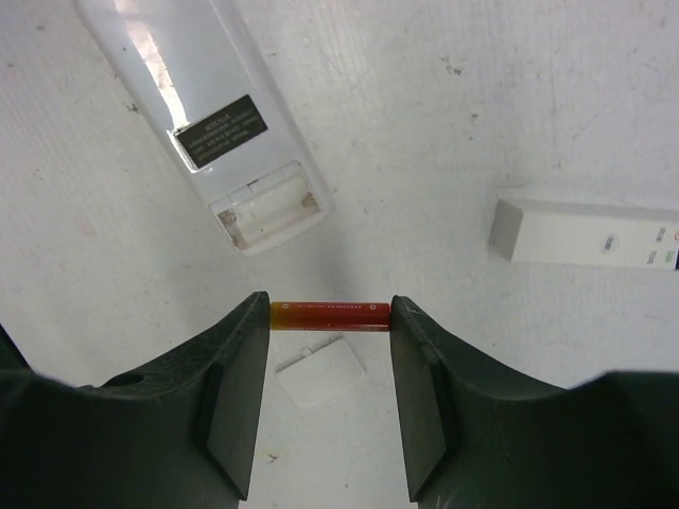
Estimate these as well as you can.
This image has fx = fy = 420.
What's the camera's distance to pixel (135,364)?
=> Pixel (135,364) sits about 9.5 inches away.
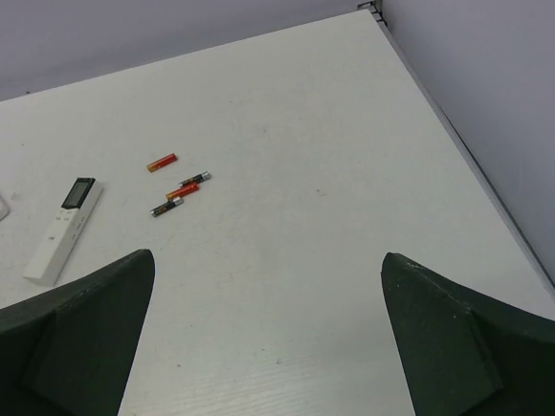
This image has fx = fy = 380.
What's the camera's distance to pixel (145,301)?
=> Pixel (145,301) sits about 5.5 inches away.
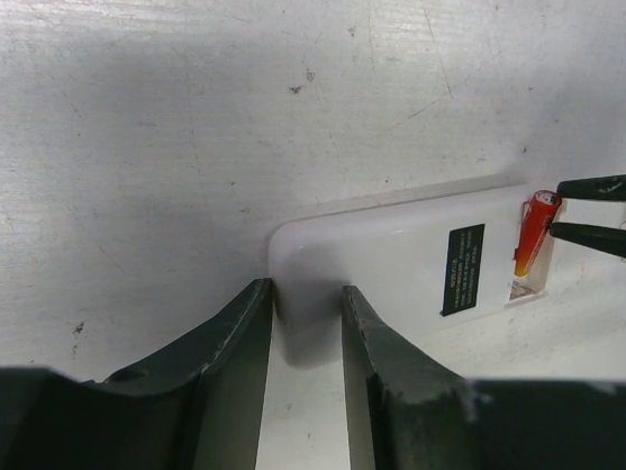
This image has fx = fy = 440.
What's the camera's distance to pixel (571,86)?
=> Pixel (571,86) sits about 7.3 inches away.
